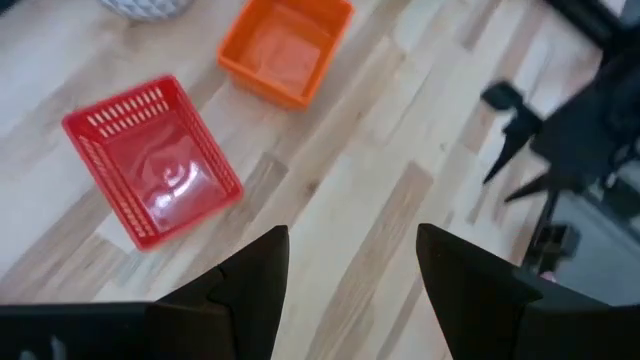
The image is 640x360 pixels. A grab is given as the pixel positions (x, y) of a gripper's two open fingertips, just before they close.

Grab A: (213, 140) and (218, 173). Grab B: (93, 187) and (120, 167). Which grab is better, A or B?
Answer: B

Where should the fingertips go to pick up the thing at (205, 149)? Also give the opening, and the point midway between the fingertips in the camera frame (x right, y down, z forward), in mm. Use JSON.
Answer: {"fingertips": [[98, 197], [129, 181]], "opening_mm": 31, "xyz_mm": [-216, 6, 333]}

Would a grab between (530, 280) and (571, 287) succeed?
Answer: No

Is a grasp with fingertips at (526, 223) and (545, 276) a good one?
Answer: No

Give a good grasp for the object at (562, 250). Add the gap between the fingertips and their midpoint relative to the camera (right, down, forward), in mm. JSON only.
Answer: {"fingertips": [[540, 217], [560, 268]], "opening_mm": 80, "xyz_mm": [341, 89, 480]}

